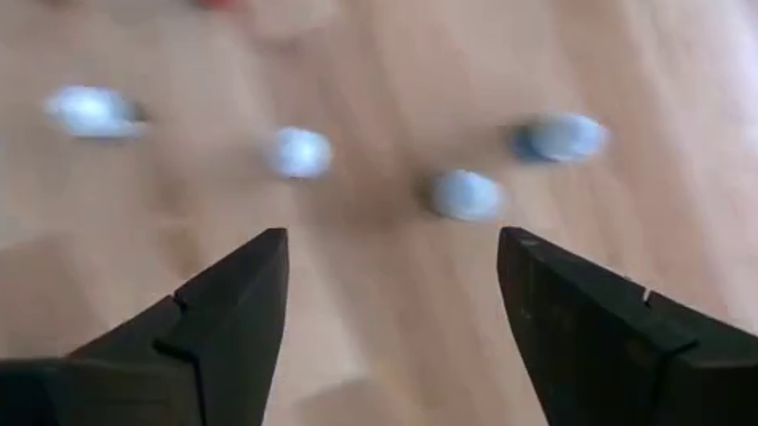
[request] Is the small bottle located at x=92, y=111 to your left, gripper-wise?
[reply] yes
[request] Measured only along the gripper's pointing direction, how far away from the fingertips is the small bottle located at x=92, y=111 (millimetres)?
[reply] 69
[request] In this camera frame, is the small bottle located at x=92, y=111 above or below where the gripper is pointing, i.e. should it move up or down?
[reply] up
